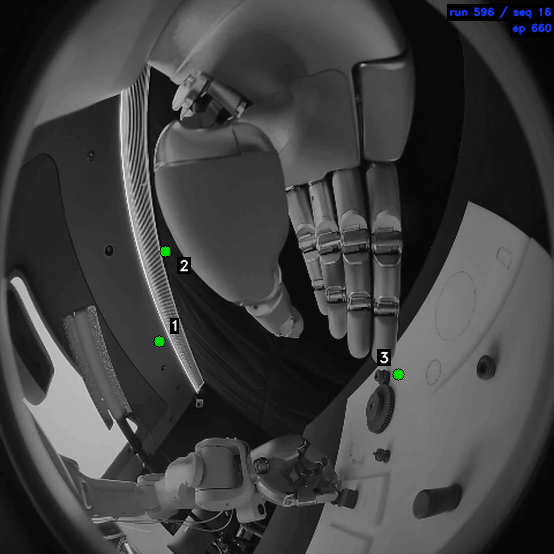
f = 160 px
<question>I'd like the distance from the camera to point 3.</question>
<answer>~0.178 m</answer>
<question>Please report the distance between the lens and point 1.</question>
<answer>~1.343 m</answer>
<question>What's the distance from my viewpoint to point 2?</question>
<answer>~1.169 m</answer>
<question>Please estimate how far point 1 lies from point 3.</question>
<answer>~1.960 m</answer>
